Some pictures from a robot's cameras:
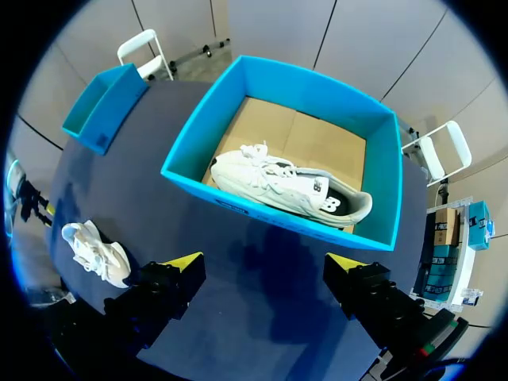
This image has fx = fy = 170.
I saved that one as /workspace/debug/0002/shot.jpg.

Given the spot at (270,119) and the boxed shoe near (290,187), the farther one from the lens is the spot at (270,119).
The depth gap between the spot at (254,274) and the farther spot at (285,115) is 7.8 centimeters.
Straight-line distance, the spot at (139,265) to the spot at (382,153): 62.6 centimeters.
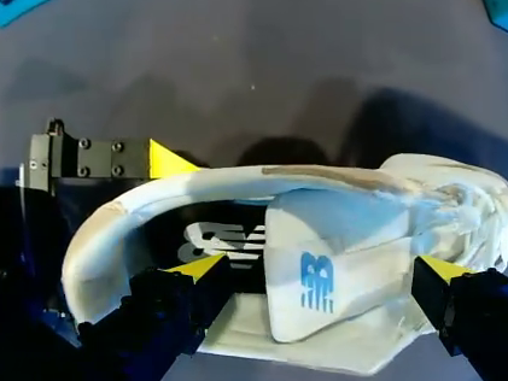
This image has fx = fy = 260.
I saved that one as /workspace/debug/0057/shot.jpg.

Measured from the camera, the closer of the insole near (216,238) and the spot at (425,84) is the insole near (216,238).
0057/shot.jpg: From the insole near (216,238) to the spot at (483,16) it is 38.2 centimeters.
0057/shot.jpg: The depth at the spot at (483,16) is 16.0 centimeters.
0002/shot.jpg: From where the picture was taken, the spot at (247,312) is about 29.0 centimeters away.
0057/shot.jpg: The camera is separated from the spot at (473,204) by 8.4 centimeters.
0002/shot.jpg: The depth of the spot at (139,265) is 29.5 centimeters.
